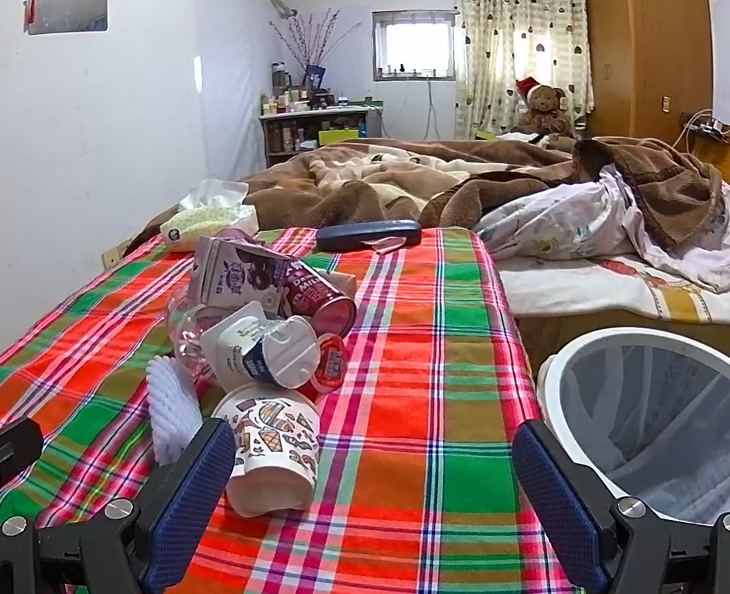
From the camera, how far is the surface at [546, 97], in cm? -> The surface at [546, 97] sits about 223.9 centimeters away.
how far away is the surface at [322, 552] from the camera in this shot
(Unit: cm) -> Its depth is about 18.0 centimeters.
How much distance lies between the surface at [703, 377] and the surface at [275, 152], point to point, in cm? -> About 261.4 centimeters apart.
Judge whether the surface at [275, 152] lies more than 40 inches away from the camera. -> Yes.
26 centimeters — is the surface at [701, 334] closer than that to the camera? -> No.
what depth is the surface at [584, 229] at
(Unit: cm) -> Looks like 75.2 centimeters.
